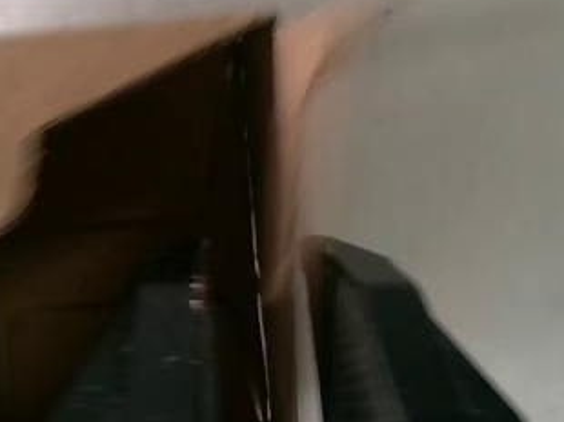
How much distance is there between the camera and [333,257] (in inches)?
3.45

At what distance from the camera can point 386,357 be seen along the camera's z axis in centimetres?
7.1

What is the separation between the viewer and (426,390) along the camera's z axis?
69 mm

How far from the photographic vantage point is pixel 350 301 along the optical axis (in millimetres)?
80

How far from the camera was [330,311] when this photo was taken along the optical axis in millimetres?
87

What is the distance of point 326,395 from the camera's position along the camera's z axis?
89mm

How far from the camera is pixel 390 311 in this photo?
76 mm

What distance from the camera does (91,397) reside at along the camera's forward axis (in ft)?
0.22

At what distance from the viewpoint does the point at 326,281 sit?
87 mm

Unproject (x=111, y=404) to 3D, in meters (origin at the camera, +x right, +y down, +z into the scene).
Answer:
(-0.016, 0.018, 0.065)
